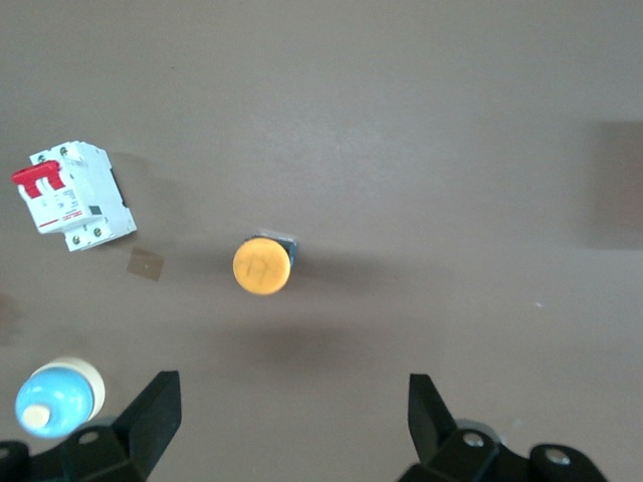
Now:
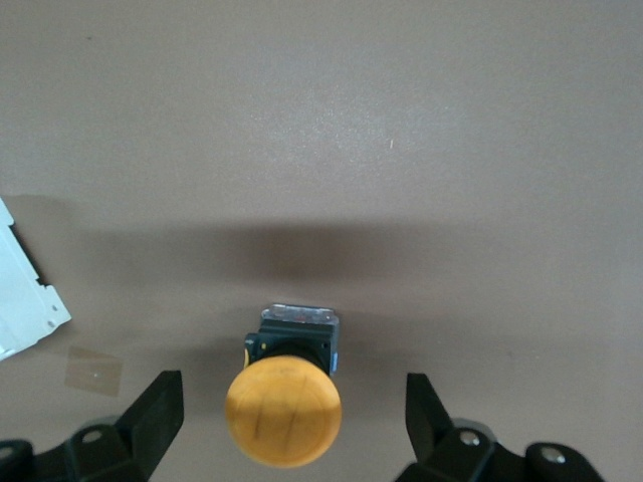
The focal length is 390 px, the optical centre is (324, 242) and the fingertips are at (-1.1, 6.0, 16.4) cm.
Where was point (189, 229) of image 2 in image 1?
[215, 183]
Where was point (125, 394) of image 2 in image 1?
[163, 281]
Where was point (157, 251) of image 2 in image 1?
[194, 194]
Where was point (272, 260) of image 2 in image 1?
[263, 207]
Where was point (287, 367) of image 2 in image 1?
[265, 243]
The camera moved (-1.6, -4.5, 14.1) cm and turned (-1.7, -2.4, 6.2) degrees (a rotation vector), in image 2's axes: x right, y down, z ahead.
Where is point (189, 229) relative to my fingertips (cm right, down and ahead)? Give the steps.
Match in image 1: (215, 183)
Lens distortion: small
With the camera's turn undone = (215, 183) rotated by (1.7, 2.4, -6.2) degrees = (226, 183)
Parallax in y = 183 - 229 = -46 px
Pixels from centre = 183 - 242 = -59 px
Depth = (focal length * move down - pixels from centre * move ahead) / parallax = (390 * (-4.5) - (-59) * 14.1) / (-46) = (-1755 - (-831.9)) / (-46) = -923.1 / (-46) = 20.1 cm
Right of the camera = (x - centre x) * depth / focal length = (189 - 324) * 20.1 / 390 = -7.0 cm
Down from the camera = (y - centre y) * depth / focal length = (229 - 242) * 20.1 / 390 = -0.7 cm
Offset = (right, down, depth) - fingertips = (-7.0, -0.7, 20.1) - (-1.1, 6.0, 16.4) = (-5.9, -6.7, 3.7) cm
Between the fingers? no
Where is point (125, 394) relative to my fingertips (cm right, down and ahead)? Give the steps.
Match in image 1: (163, 281)
Lens distortion: small
With the camera's turn undone = (163, 281) rotated by (1.7, 2.4, -6.2) degrees = (187, 285)
Parallax in y = 285 - 394 = -109 px
Pixels from centre = 285 - 242 = 43 px
Depth = (focal length * move down - pixels from centre * move ahead) / parallax = (390 * (-4.5) - 43 * 14.1) / (-109) = (-1755 - 606.3) / (-109) = -2361.3 / (-109) = 21.7 cm
Right of the camera = (x - centre x) * depth / focal length = (125 - 324) * 21.7 / 390 = -11.1 cm
Down from the camera = (y - centre y) * depth / focal length = (394 - 242) * 21.7 / 390 = 8.5 cm
Offset = (right, down, depth) - fingertips = (-11.1, 8.5, 21.7) - (-1.1, 6.0, 16.4) = (-10.0, 2.5, 5.3) cm
Between the fingers? no
